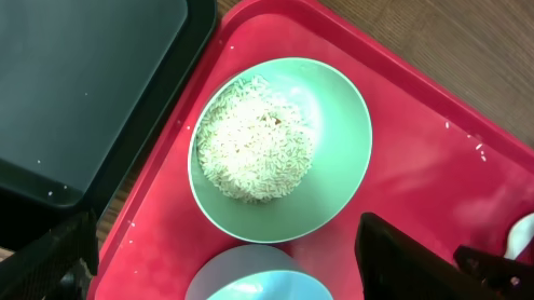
Input: In the direction the fingers point, how far is the white spoon ahead of the jaws? (in cm) Spell it out.
Output: nineteen centimetres
Input: What distance is the green bowl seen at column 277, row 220 from the robot's fingertips? (in cm) Spell it out.
Output: sixteen centimetres
